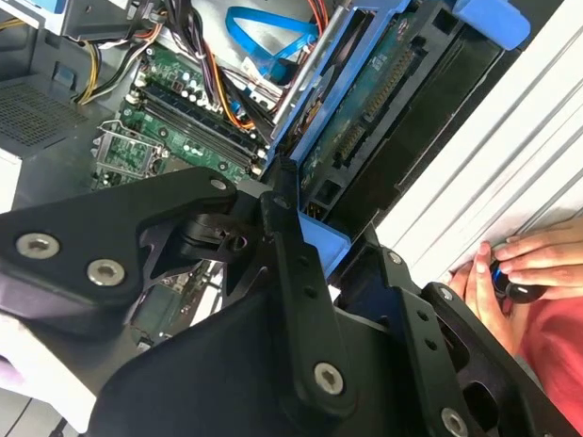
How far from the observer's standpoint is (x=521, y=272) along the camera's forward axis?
43.3 cm

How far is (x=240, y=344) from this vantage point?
73mm

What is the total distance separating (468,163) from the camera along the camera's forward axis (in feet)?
1.41

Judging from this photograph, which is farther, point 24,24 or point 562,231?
point 562,231

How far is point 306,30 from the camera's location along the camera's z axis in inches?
11.15

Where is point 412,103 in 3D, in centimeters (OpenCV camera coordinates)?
(3.8, -3.6, 11.5)

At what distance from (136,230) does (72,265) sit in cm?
1.7

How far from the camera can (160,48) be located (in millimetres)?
383

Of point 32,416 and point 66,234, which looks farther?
point 32,416

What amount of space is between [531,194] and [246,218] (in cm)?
44.0

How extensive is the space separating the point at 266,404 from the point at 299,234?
0.165 ft

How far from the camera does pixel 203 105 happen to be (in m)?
0.39

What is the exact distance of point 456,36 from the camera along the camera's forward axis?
10.5 centimetres

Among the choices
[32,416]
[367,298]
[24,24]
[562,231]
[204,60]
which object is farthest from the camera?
[32,416]

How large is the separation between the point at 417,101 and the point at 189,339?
0.308ft

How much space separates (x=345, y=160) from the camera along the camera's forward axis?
0.13 m

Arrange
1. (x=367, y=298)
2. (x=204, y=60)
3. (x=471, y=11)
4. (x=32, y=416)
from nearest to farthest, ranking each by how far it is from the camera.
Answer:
(x=471, y=11) < (x=367, y=298) < (x=204, y=60) < (x=32, y=416)

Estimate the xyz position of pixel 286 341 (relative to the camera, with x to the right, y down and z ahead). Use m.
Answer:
(-0.001, 0.023, 0.069)

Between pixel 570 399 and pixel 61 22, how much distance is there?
0.73 metres

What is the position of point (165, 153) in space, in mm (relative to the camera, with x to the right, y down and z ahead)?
(-146, -75, 430)

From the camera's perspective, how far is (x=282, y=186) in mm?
131

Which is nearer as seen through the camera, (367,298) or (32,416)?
(367,298)

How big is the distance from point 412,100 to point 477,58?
2.1 cm
